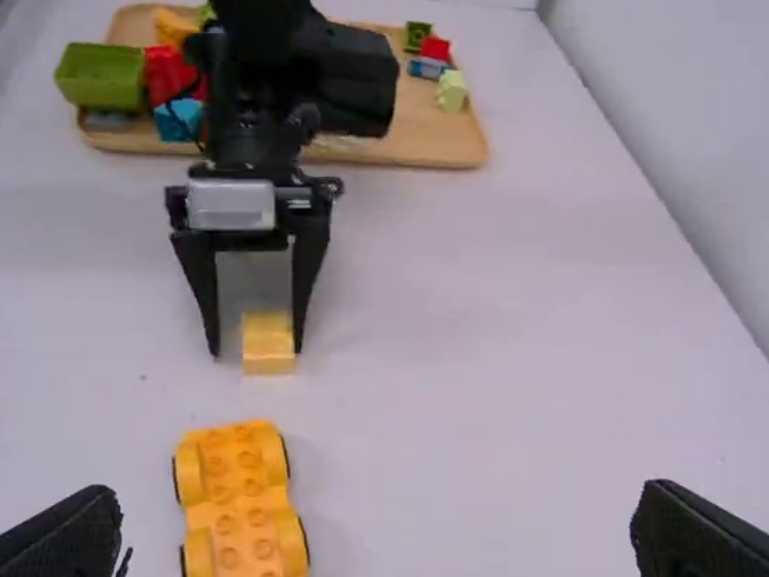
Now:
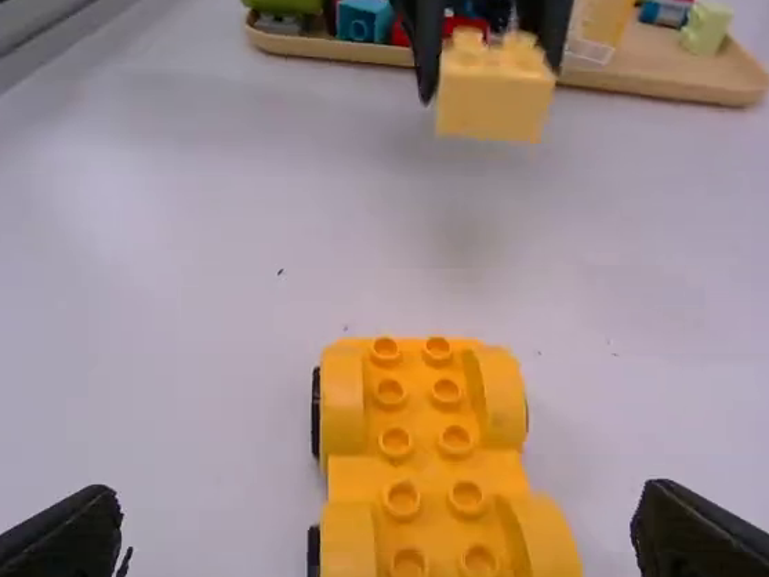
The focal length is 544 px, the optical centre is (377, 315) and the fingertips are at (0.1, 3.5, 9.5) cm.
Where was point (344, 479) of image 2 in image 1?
[195, 517]
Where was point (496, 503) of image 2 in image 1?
[269, 515]
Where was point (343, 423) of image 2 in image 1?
[190, 487]
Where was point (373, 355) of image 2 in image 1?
[205, 443]
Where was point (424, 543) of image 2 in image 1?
[235, 542]
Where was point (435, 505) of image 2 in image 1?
[240, 522]
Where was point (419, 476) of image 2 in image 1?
[232, 509]
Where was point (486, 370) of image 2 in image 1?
[263, 447]
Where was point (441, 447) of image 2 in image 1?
[242, 491]
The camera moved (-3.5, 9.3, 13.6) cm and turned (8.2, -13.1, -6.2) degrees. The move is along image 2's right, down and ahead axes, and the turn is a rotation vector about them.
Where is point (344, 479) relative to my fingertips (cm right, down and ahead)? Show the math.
In image 1: (195, 517)
Lens distortion: small
Without the rotation = (195, 517) rotated by (-8.2, 13.1, 6.2) degrees = (294, 582)
Disparity in y = 582 - 479 = 103 px
Pixels from centre = 582 - 315 = 267 px
Depth = (focal length · move down - pixels from centre · move ahead) / disparity = (544 · 9.3 - 267 · 13.6) / 103 = (5059.2 - 3631.2) / 103 = 1428 / 103 = 13.9 cm
Right of the camera = (x - centre x) · depth / focal length = (344 - 377) · 13.9 / 544 = -0.8 cm
Down from the camera = (y - centre y) · depth / focal length = (479 - 315) · 13.9 / 544 = 4.2 cm
Offset = (right, down, depth) - fingertips = (-0.8, 4.2, 13.9) - (0.1, 3.5, 9.5) = (-0.9, 0.7, 4.4) cm
Between the fingers? no
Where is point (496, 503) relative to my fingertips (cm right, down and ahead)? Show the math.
In image 1: (269, 515)
Lens distortion: small
Without the rotation = (269, 515) rotated by (-8.2, 13.1, 6.2) degrees = (366, 596)
Disparity in x = 366 - 496 = -130 px
Pixels from centre = 366 - 377 = -11 px
Depth = (focal length · move right - pixels from centre · move ahead) / disparity = (544 · (-3.5) - (-11) · 13.6) / (-130) = (-1904 - (-149.6)) / (-130) = -1754.4 / (-130) = 13.5 cm
Right of the camera = (x - centre x) · depth / focal length = (496 - 377) · 13.5 / 544 = 3.0 cm
Down from the camera = (y - centre y) · depth / focal length = (503 - 315) · 13.5 / 544 = 4.7 cm
Offset = (right, down, depth) - fingertips = (3.0, 4.7, 13.5) - (0.1, 3.5, 9.5) = (2.9, 1.2, 4.0) cm
Between the fingers? no
